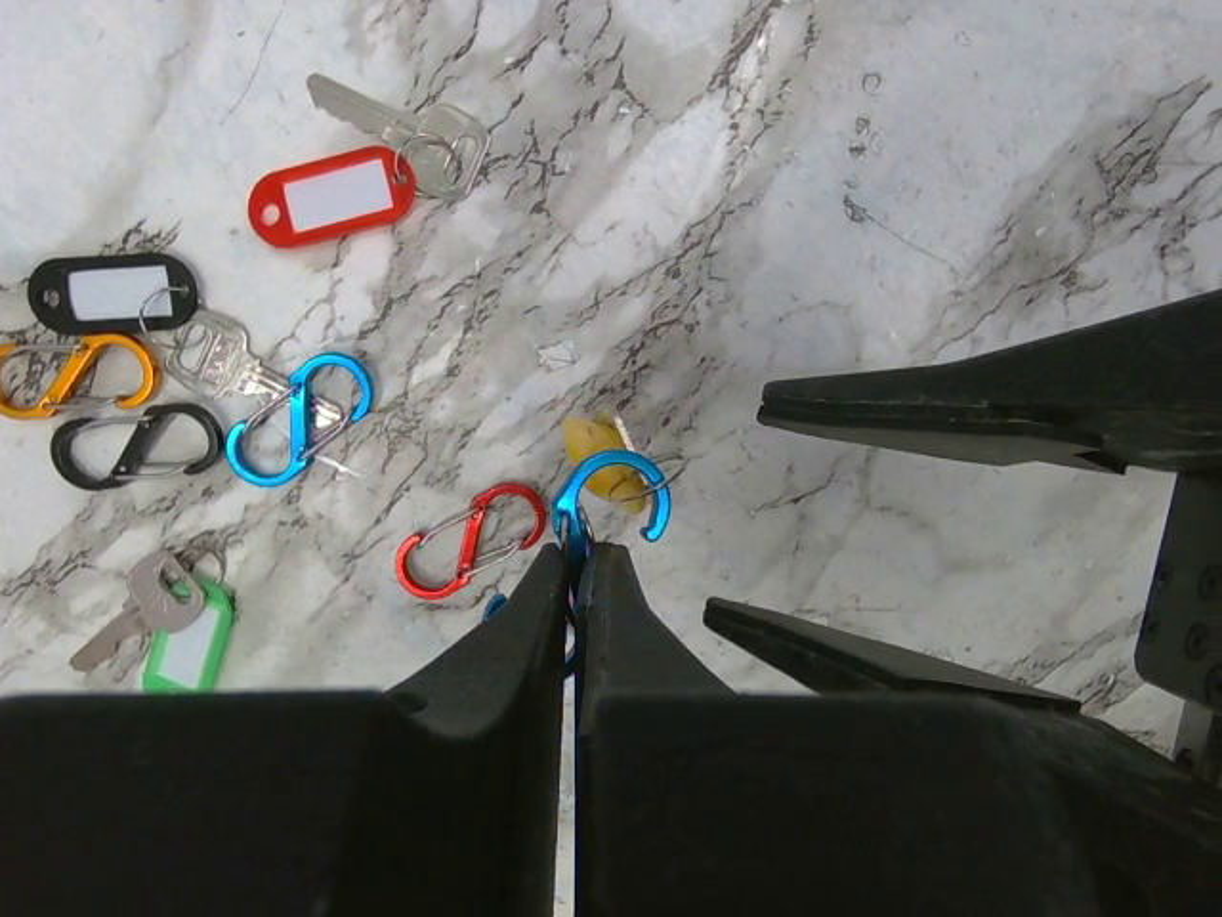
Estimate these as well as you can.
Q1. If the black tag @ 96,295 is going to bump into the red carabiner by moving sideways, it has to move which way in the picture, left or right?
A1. right

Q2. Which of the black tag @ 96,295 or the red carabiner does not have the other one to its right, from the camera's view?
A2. the red carabiner

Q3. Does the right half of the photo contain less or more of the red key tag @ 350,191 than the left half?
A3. less

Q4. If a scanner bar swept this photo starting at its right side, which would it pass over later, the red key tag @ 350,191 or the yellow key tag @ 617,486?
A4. the red key tag

